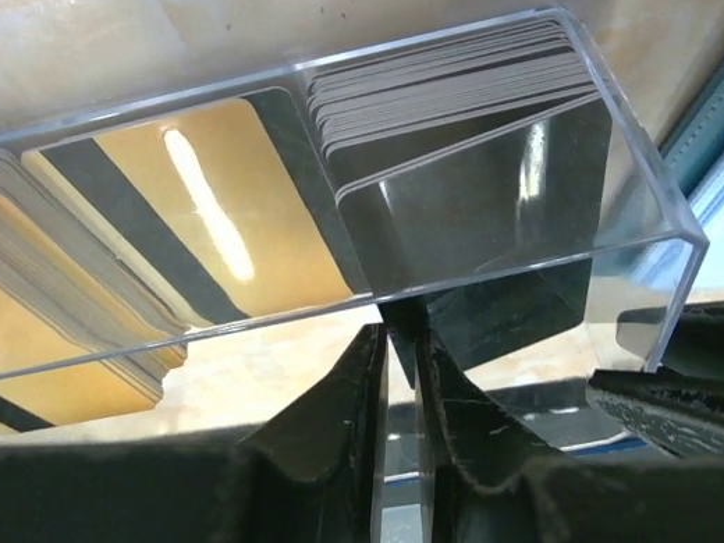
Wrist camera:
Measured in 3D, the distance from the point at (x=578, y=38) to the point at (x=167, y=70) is 83 millimetres.
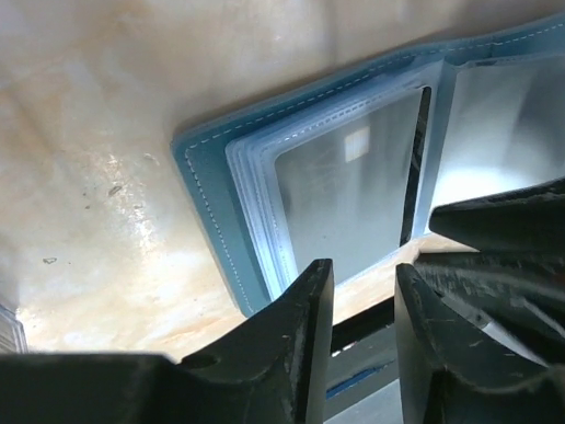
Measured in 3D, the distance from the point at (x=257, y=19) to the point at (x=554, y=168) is 119 millimetres.
